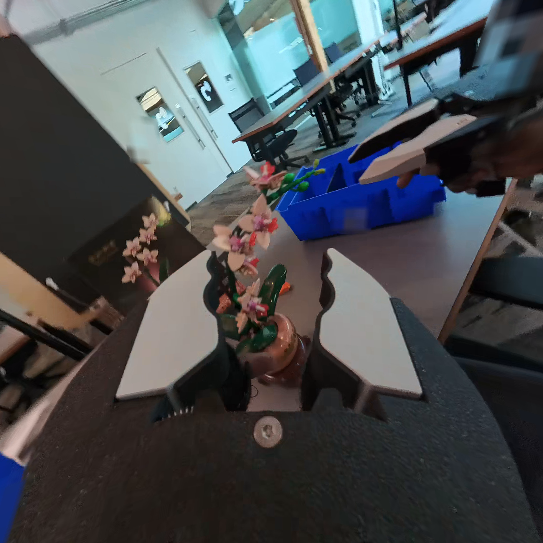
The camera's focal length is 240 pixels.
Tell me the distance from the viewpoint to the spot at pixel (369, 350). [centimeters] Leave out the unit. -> 7.2
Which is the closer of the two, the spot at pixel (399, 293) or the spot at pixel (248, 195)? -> spot at pixel (399, 293)
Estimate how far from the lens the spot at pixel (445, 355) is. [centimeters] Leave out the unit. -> 7.0
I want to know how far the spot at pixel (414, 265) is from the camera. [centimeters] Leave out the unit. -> 36.6
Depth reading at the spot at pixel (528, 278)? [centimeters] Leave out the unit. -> 32.9
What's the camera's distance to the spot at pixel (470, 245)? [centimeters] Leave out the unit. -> 34.3
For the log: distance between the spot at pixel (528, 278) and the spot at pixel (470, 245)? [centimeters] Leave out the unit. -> 8.1
